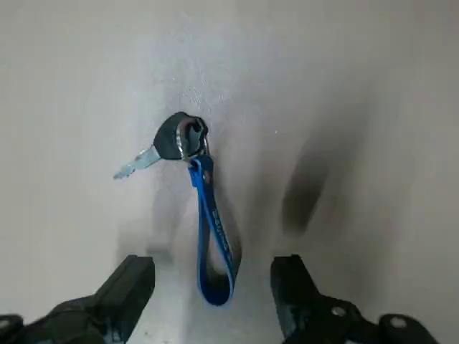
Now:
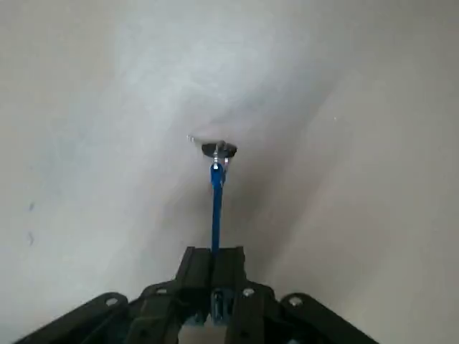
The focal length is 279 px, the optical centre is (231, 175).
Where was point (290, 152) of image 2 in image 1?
[233, 204]
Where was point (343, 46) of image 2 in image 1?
[255, 30]
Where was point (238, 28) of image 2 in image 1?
[98, 59]
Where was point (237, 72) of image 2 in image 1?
[118, 119]
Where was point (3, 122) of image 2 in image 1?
out of view
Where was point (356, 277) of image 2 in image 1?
out of view
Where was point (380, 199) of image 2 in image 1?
[395, 230]
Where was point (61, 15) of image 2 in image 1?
out of view
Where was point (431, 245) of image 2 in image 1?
out of view
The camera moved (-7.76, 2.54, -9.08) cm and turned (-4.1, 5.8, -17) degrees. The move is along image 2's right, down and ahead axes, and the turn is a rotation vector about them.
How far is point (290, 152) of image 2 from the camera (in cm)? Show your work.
Match in image 1: (233, 204)
Lens distortion: small
With the camera's turn undone = (233, 204) rotated by (4.1, -5.8, 17) degrees = (199, 179)
Disparity in x = 199 - 290 = -91 px
Pixels from centre = 199 - 231 = -32 px
Depth = (focal length · move right - pixels from centre · move ahead) / disparity = (279 · (-7.76) - (-32) · (-9.08)) / (-91) = (-2165.04 - 290.56) / (-91) = -2455.6 / (-91) = 27.0 cm
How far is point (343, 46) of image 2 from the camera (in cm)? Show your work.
Match in image 1: (255, 30)
Lens distortion: small
With the camera's turn undone = (255, 30) rotated by (4.1, -5.8, 17) degrees = (273, 16)
Disparity in x = 273 - 343 = -70 px
Pixels from centre = 273 - 231 = 42 px
Depth = (focal length · move right - pixels from centre · move ahead) / disparity = (279 · (-7.76) - 42 · (-9.08)) / (-70) = (-2165.04 - (-381.36)) / (-70) = -1783.68 / (-70) = 25.5 cm
